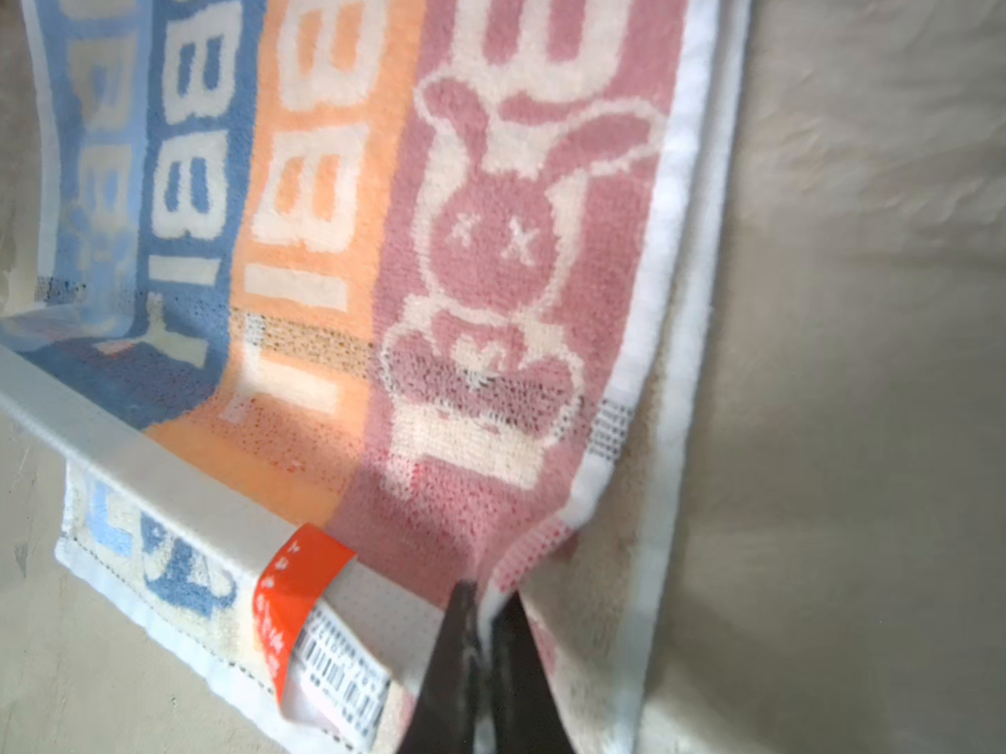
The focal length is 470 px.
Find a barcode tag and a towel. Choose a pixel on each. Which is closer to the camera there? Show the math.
Barcode tag: at (336, 669), depth ~ 9.4 cm
Towel: at (368, 233), depth ~ 12.3 cm
Comparison: 9.4 < 12.3
Closer: barcode tag
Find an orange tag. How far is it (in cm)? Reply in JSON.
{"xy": [313, 556], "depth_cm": 10.7}
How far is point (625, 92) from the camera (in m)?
0.094
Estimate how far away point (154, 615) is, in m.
0.184
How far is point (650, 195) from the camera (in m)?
0.093
